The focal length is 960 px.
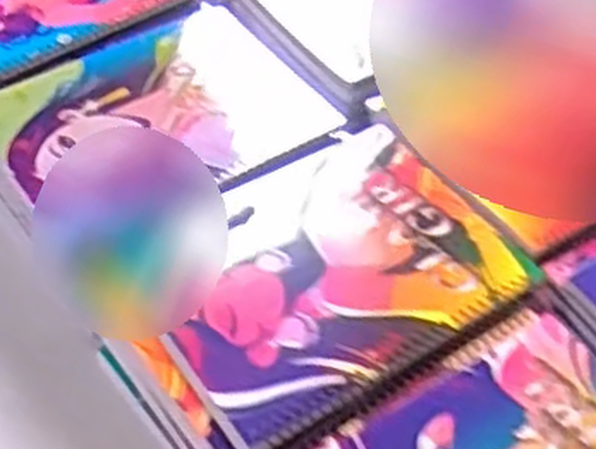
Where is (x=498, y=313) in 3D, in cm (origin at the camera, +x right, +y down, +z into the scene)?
(10.7, 4.8, 52.5)

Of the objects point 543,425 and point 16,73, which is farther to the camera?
point 16,73

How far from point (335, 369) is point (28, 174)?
0.224 m

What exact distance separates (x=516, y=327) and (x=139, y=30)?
32.3 centimetres

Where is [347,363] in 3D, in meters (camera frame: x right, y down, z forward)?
(0.025, 0.071, 0.501)

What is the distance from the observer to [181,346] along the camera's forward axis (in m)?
0.500

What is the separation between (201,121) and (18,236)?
153mm

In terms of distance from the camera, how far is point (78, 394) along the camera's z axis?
0.606 m

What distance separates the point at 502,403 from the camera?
49.1 cm

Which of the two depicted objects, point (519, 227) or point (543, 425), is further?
point (519, 227)

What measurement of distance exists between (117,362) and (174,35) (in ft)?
0.764

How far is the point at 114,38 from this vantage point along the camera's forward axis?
2.123 ft

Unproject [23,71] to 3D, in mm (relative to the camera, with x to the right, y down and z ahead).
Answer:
(-182, -101, 624)

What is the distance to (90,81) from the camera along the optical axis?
0.623 meters

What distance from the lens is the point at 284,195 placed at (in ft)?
1.909

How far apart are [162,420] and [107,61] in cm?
24.7

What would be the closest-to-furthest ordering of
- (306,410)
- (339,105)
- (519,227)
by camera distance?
(306,410)
(519,227)
(339,105)

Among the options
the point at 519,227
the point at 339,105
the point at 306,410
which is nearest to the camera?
the point at 306,410

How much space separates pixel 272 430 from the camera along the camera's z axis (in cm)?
47.1

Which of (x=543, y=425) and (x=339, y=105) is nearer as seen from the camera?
(x=543, y=425)

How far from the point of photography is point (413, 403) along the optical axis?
0.489 metres

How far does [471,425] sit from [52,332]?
283mm

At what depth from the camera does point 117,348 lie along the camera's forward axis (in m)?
0.567
